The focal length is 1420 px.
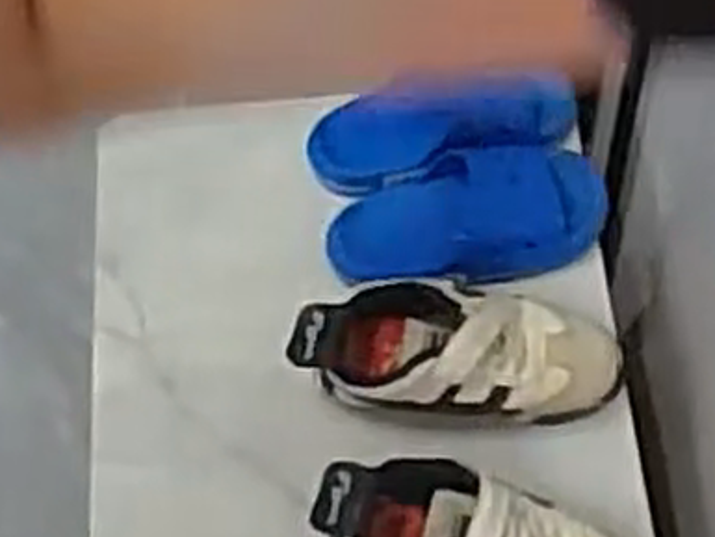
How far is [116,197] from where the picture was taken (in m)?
0.907

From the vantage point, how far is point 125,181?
0.915m

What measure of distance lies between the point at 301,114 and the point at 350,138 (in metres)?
0.038

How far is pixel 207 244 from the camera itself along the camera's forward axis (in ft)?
2.956

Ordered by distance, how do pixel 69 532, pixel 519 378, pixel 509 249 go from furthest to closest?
pixel 69 532, pixel 509 249, pixel 519 378

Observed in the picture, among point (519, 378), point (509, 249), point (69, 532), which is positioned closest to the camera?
point (519, 378)

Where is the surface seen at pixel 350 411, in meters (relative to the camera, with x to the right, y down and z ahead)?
(-0.004, 0.086, 0.858)

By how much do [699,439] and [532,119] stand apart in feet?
0.743

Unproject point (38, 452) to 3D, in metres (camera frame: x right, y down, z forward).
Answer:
(-0.291, 0.167, 1.319)

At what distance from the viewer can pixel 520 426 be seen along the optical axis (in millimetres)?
847

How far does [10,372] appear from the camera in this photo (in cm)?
133.8

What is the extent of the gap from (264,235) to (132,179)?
0.093 meters

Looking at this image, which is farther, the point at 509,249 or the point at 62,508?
the point at 62,508

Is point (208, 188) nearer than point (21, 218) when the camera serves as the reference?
Yes

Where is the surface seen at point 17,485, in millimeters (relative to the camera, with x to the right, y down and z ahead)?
(-306, 196, 1307)

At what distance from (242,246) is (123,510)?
0.176 metres

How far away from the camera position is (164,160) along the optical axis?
0.919 metres

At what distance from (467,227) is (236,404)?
0.592 feet

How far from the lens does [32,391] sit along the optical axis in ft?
4.386

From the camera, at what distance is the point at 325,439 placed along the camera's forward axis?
0.855 metres

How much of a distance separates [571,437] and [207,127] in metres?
0.307

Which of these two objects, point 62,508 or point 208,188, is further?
point 62,508

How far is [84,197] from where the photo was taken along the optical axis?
4.472ft
